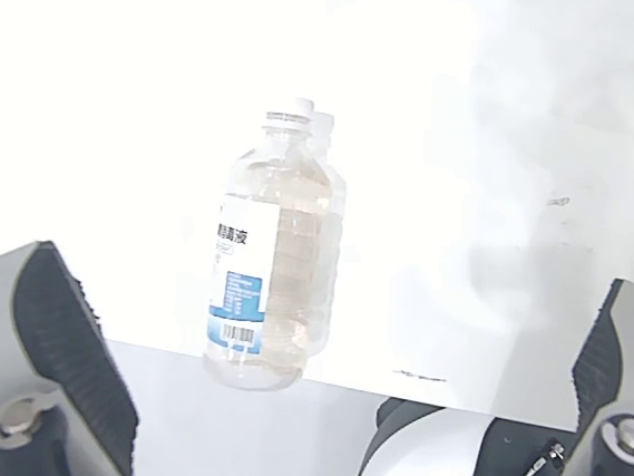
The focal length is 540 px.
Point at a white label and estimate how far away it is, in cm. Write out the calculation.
Location: (244, 223)
Opposite edges: (230, 347), (251, 200)
Apparent size = sqrt((251 - 230)^2 + (347 - 200)^2) = 148 px
True size: about 8.8 cm
Depth = focal length * true size / apparent size = 540 * 8.8 / 148 = 32.1 cm
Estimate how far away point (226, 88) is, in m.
0.370
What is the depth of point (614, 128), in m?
0.330
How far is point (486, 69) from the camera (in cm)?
33.9
